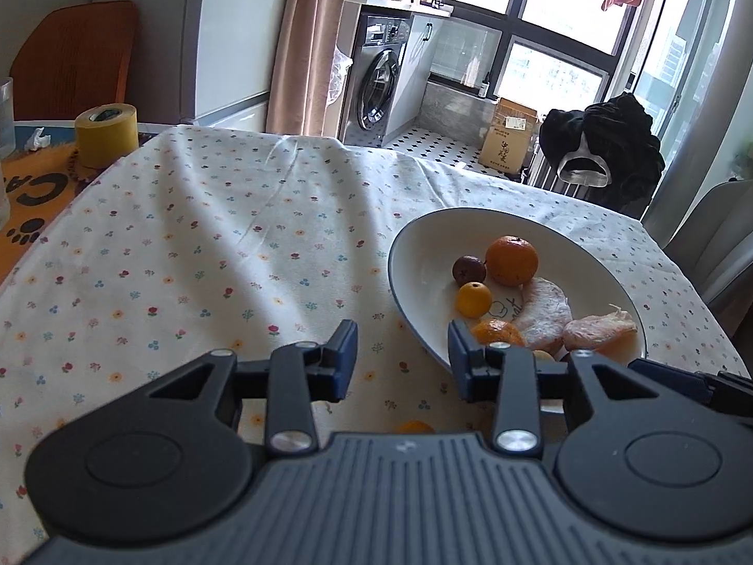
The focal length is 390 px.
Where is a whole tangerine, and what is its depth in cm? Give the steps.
Position in the image: (510, 257)
Opposite edges: (512, 236), (512, 286)
Size in the image = 286 - 236 = 50 px
Real size ≈ 4.1 cm
Depth = focal length × real size / size in the image = 390 × 4.1 / 50 = 32.0 cm
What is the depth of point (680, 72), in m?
1.169
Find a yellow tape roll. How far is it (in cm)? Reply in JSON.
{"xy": [104, 130], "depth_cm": 30.9}
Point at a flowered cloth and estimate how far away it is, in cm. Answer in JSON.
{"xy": [245, 243], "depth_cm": 28.5}
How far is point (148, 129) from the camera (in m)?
0.419
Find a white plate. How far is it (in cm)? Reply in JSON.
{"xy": [427, 248], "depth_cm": 30.1}
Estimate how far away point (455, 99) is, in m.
2.729
